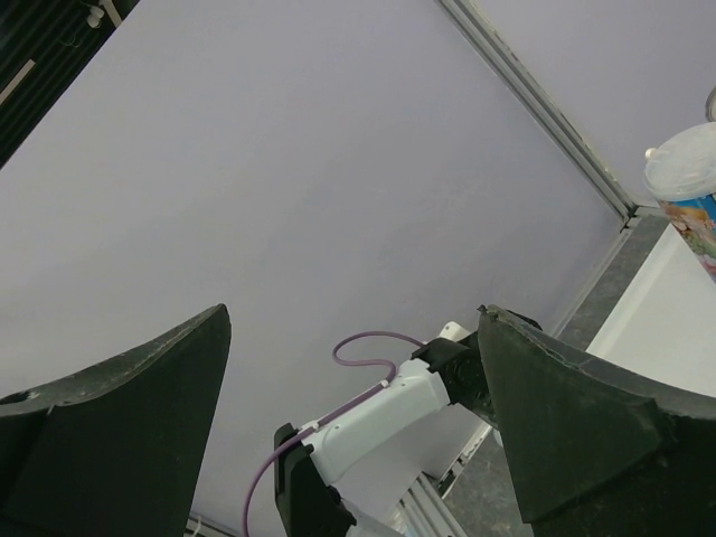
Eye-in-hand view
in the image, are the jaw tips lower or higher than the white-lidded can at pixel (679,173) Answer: The jaw tips are lower in the image.
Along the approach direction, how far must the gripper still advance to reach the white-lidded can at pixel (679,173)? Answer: Moving straight along its axis, the tool tip reaches the level of the white-lidded can at pixel (679,173) after 162 millimeters.
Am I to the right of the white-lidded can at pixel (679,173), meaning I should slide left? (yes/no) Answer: no
